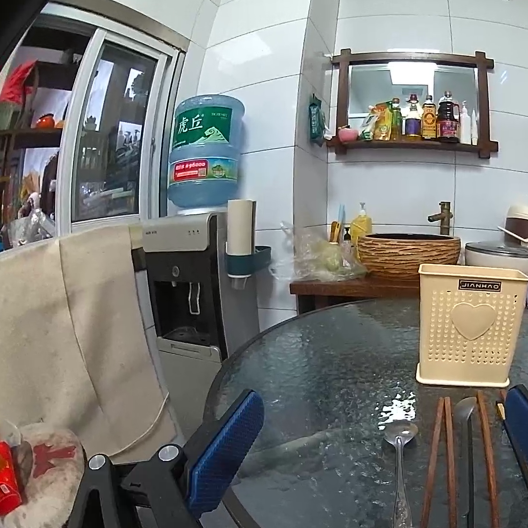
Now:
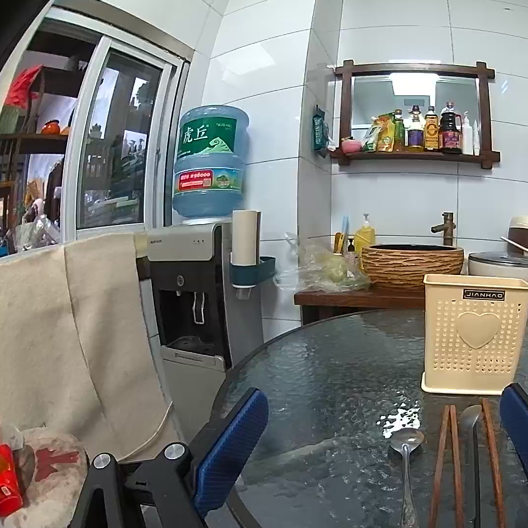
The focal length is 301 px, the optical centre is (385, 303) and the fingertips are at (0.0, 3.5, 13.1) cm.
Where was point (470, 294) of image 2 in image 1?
[465, 285]
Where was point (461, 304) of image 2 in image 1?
[456, 294]
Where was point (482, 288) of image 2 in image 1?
[477, 279]
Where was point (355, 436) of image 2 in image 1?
[348, 428]
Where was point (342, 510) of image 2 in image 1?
[335, 504]
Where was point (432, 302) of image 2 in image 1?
[427, 293]
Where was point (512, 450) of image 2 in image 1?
[506, 443]
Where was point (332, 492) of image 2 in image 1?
[326, 485]
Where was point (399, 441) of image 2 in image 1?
[392, 434]
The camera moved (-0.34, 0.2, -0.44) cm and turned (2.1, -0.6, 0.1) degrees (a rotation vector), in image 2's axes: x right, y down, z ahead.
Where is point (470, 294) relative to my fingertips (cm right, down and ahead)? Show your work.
Same point in image 1: (465, 285)
Lens distortion: small
With the camera's turn undone = (465, 285) rotated by (-2.1, 0.6, -0.1) degrees = (468, 296)
Parallax in x = 468 - 470 = -2 px, too small to triangulate
Estimated depth ≈ 36.2 cm
Right of the camera ≈ 10.5 cm
Down from the camera ≈ -1.0 cm
From the fingertips = (right, down, depth) - fingertips = (10.5, -1.0, 36.2) - (0.0, 3.5, 13.1) = (10.5, -4.5, 23.1) cm
Would the fingertips close on that exact spot? no
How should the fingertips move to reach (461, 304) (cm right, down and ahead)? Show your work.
Same point in image 1: (456, 294)
Lens distortion: small
With the camera's turn undone = (456, 294) rotated by (-2.1, 0.6, -0.1) degrees = (459, 305)
Parallax in x = 459 - 461 = -2 px, too small to triangulate
Estimated depth ≈ 36.7 cm
Right of the camera ≈ 9.5 cm
Down from the camera ≈ 0.1 cm
From the fingertips = (right, down, depth) - fingertips = (9.5, 0.1, 36.7) - (0.0, 3.5, 13.1) = (9.5, -3.4, 23.6) cm
Would the fingertips close on that exact spot? no
